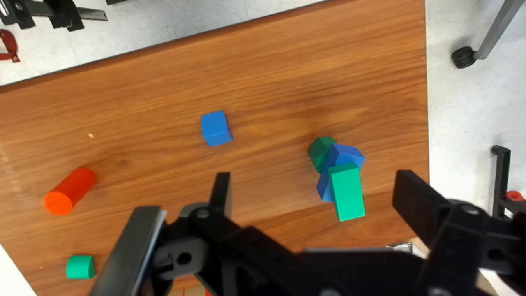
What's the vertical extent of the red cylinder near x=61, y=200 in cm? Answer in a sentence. It stands 6.0 cm high.
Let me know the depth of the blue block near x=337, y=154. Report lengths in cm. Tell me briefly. Approximately 32.4 cm.
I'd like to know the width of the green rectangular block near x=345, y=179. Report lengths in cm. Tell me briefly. 2.9 cm
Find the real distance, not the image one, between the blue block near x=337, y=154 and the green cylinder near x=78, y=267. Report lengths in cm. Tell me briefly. Straight line: 37.8 cm.
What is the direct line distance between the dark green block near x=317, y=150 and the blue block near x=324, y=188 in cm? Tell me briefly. 5.0 cm or so.
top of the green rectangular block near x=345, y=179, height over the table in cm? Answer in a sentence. It reaches 8.5 cm.
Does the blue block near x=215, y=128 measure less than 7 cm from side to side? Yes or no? yes
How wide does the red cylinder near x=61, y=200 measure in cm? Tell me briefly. The red cylinder near x=61, y=200: about 2.7 cm.
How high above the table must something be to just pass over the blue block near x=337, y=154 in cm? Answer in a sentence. It reaches 6.7 cm.
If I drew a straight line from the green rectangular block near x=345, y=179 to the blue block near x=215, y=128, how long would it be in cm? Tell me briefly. Estimated: 15.8 cm.
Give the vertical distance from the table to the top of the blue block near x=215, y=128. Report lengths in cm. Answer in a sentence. Its top is 2.1 cm up.
